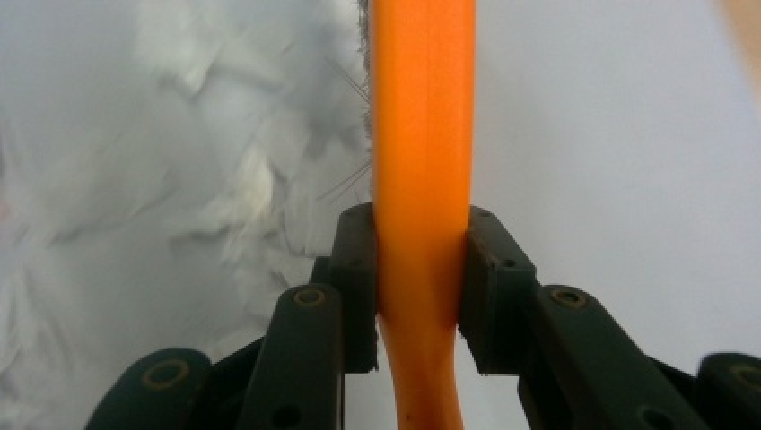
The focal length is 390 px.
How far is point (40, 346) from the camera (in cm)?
15.9
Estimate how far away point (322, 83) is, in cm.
19.2
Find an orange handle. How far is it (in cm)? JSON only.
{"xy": [420, 31], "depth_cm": 7.8}
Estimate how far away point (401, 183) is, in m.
0.09
